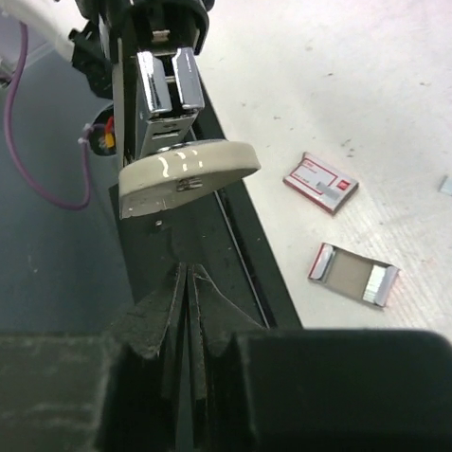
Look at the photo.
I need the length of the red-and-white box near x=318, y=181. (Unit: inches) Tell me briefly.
I'd say 2.5 inches.
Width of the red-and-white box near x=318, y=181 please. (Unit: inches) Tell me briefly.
Somewhere near 1.6 inches.
